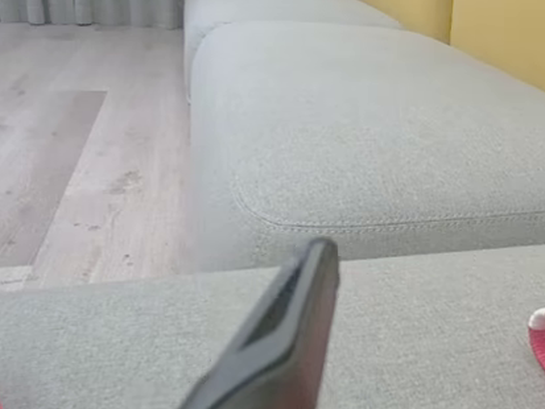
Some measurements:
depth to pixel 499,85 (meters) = 1.0
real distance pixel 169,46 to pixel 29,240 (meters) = 1.9
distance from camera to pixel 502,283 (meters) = 0.4
